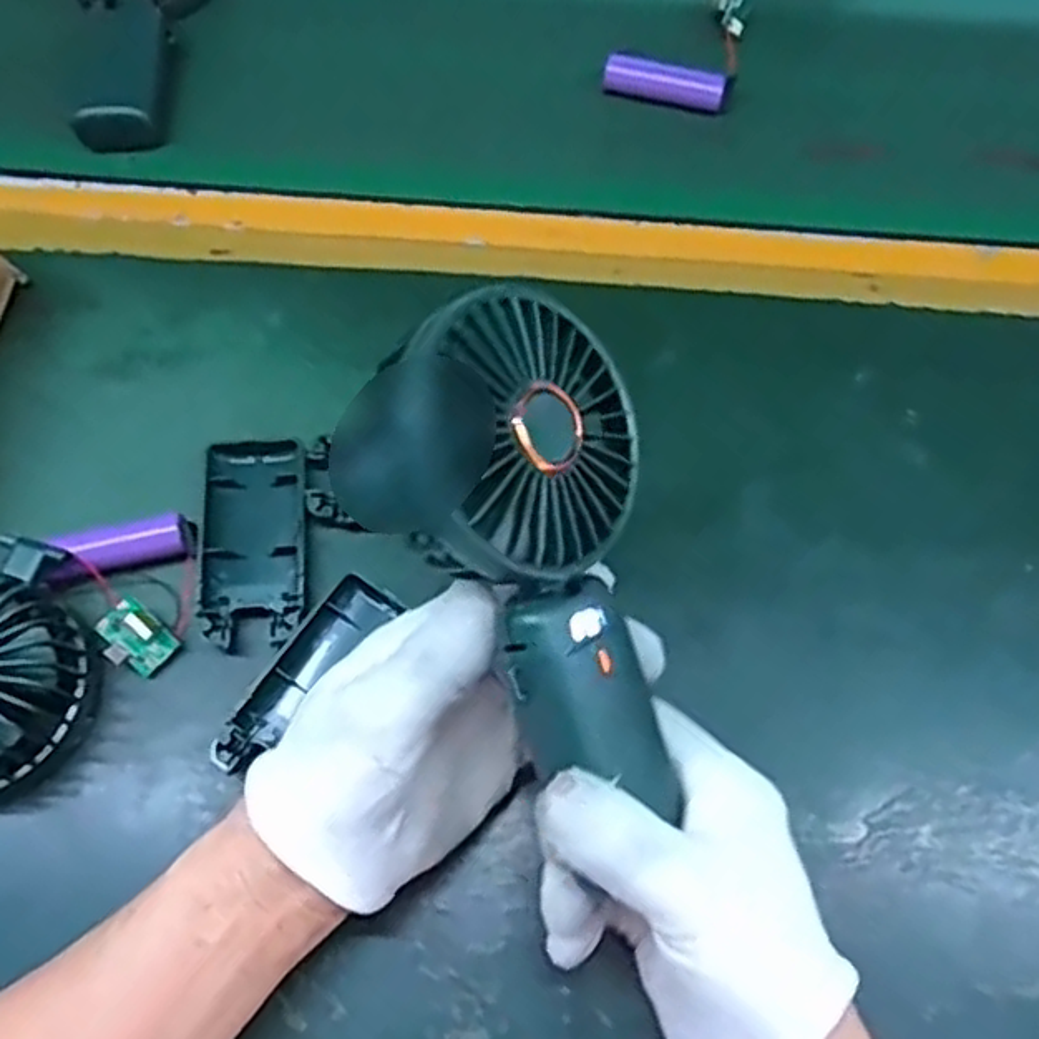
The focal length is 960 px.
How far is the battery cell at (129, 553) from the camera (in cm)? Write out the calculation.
Edge pixels: (49, 574), (195, 543)
Physical span ≈ 6.4 cm
Span in pixels = sqrt((195 - 49)^2 + (574 - 543)^2) = 149 px
Distance = focal length * physical span / span in pixels = 960 * 6.4 / 149 = 41.2 cm
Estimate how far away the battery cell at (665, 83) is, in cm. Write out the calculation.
Edge pixels: (603, 70), (726, 96)
Physical span ≈ 7.0 cm
Span in pixels = sqrt((726 - 603)^2 + (96 - 70)^2) = 126 px
Distance = focal length * physical span / span in pixels = 960 * 7.0 / 126 = 53.3 cm
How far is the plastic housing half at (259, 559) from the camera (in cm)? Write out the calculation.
Edge pixels: (233, 442), (233, 652)
Physical span ≈ 9.2 cm
Span in pixels = 652 - 442 = 210 px
Distance = focal length * physical span / span in pixels = 960 * 9.2 / 210 = 42.1 cm
